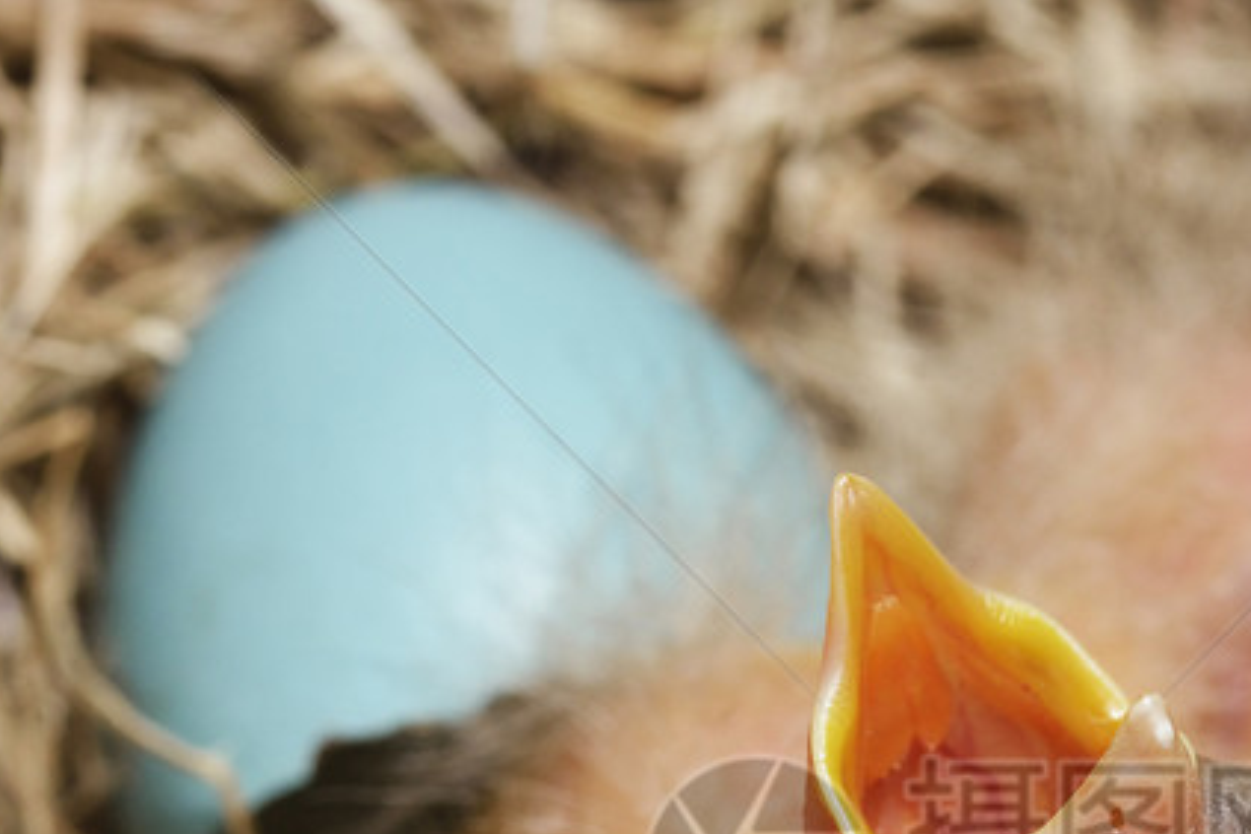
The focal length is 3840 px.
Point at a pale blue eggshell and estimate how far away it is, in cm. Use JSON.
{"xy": [439, 492], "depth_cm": 11.5}
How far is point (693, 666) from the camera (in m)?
0.12
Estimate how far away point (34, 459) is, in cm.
13.1
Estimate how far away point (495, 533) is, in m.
0.12
